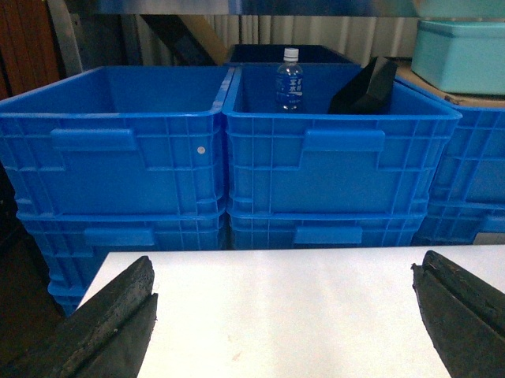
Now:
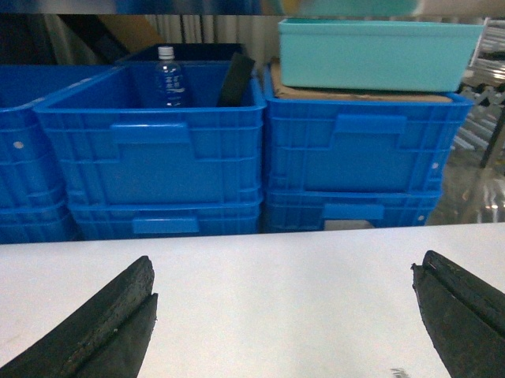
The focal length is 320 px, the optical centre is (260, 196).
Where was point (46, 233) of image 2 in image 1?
[202, 241]
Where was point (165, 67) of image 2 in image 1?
[288, 69]
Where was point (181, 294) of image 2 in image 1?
[379, 311]
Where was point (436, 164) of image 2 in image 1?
out of view
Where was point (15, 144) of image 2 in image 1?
[198, 149]
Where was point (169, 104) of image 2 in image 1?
[285, 107]
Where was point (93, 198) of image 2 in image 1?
[259, 205]
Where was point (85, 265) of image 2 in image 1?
[259, 277]
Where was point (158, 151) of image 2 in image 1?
[342, 159]
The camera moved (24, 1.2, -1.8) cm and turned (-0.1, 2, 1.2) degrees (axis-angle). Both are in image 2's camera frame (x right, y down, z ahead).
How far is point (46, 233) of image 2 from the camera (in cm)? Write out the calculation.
Same point in image 1: (202, 241)
Lens distortion: small
Without the rotation = (202, 241) rotated by (0.1, -2, -1.2) degrees = (191, 242)
Parallax in x = 191 − 46 = 145 px
Pixels from centre = 191 − 260 = -69 px
Depth = (focal length × move right − pixels from centre × move ahead) / parallax = (320 × 24 − (-69) × (-1.8)) / 145 = (7680 − 124.2) / 145 = 7555.8 / 145 = 52.1 cm
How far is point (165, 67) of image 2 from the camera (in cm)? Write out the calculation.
Same point in image 1: (288, 69)
Lens distortion: small
Without the rotation = (288, 69) rotated by (0.1, -2, -1.2) degrees = (274, 68)
Parallax in x = 274 − 165 = 109 px
Pixels from centre = 274 − 260 = 14 px
Depth = (focal length × move right − pixels from centre × move ahead) / parallax = (320 × 24 − 14 × (-1.8)) / 109 = (7680 − (-25.2)) / 109 = 7705.2 / 109 = 70.7 cm
